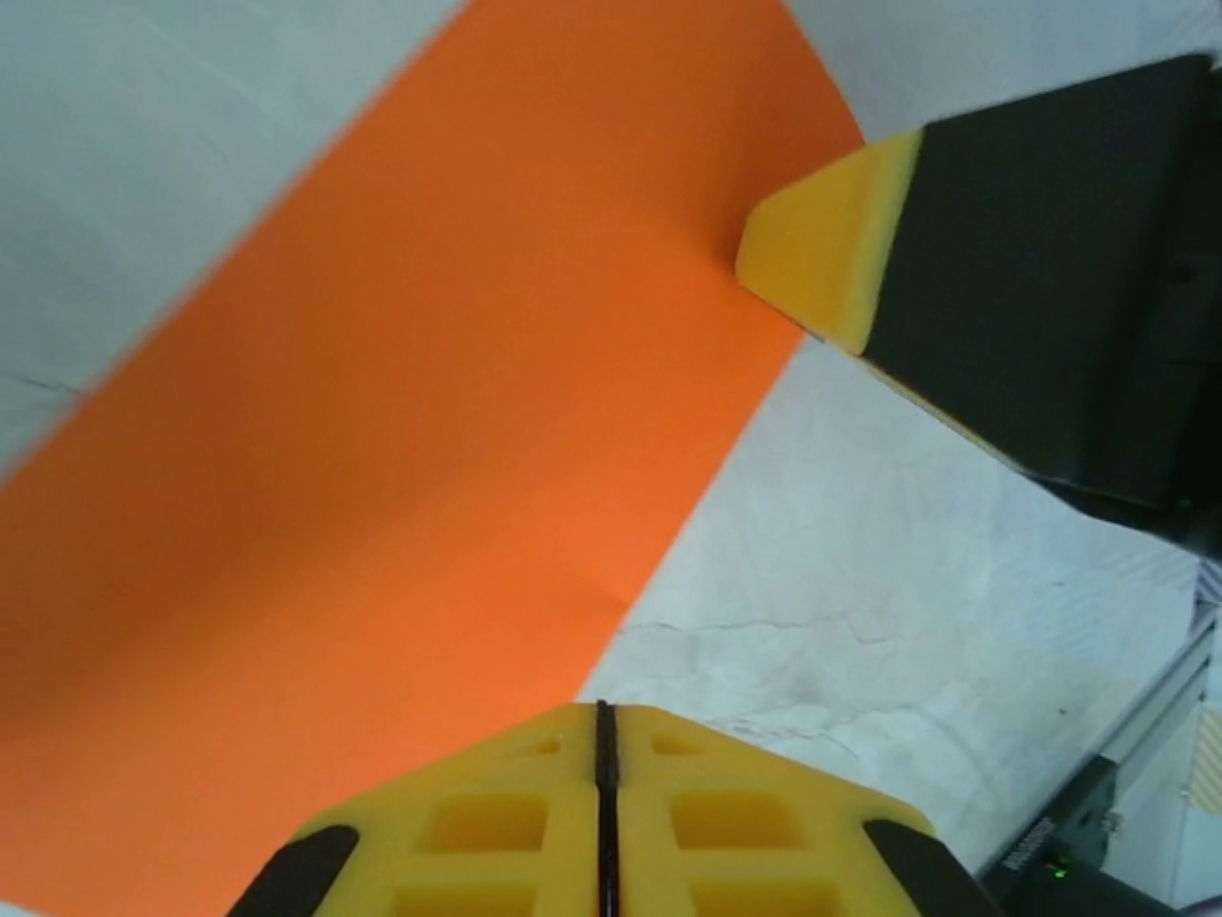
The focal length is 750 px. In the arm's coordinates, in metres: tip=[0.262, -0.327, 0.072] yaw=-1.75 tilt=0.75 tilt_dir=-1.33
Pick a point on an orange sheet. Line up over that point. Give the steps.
Orange sheet: pixel (350, 530)
Going straight down, the gripper lands at: (410, 621)
Gap right in the picture ≈ -0.009 m
Gap up in the picture ≈ 0.019 m
Picture right, in the arm's axes = (cos(yaw), sin(yaw)) = (cos(-1.75), sin(-1.75)) = (-0.178, -0.984)
Picture up, in the arm's axes = (-sin(yaw), cos(yaw)) = (0.984, -0.178)
Move = gap right × picture right + gap up × picture up = -0.009 × (-0.178, -0.984) + 0.019 × (0.984, -0.178) = (0.020, 0.005) m
New position = tip + move = (0.262, -0.327) + (0.020, 0.005) = (0.282, -0.322) m
Length of the move = √(0.020² + 0.005²) = 0.021 m
Lined up before moving (within 0.02 m)? 0.021 ≥ 0.02, so no
